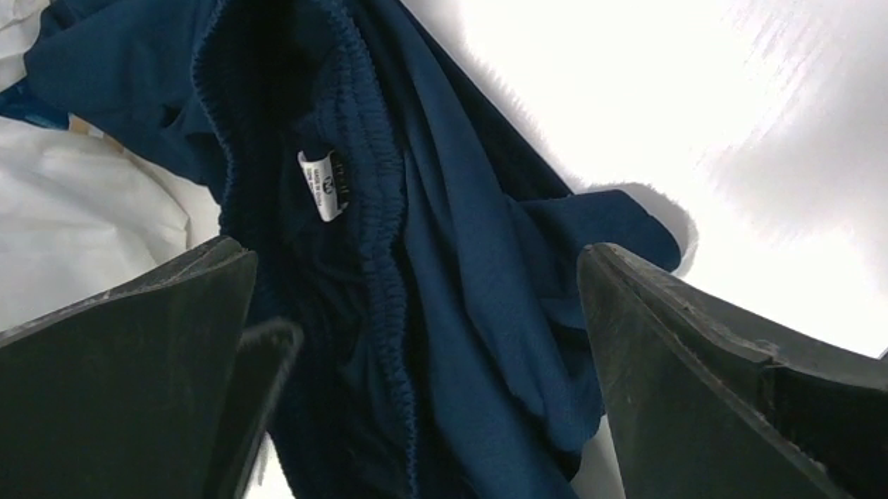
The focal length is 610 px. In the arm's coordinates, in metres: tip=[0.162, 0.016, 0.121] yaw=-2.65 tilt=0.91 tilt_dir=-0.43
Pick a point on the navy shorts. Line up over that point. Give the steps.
Navy shorts: pixel (395, 199)
Spot straight below the gripper: (591, 188)
Gap right in the picture ≈ -0.080 m
Gap up in the picture ≈ -0.012 m
Picture right, in the arm's axes = (cos(yaw), sin(yaw)) = (cos(-2.65), sin(-2.65)) = (-0.882, -0.472)
Picture up, in the arm's axes = (-sin(yaw), cos(yaw)) = (0.472, -0.882)
Move = gap right × picture right + gap up × picture up = -0.080 × (-0.882, -0.472) + (-0.012) × (0.472, -0.882) = (0.065, 0.048) m
New position = tip + move = (0.162, 0.016) + (0.065, 0.048) = (0.227, 0.064) m
Distance to move = √(0.065² + 0.048²) = 0.081 m
Lined up already (within 0.02 m)? 0.081 ≥ 0.02, so no
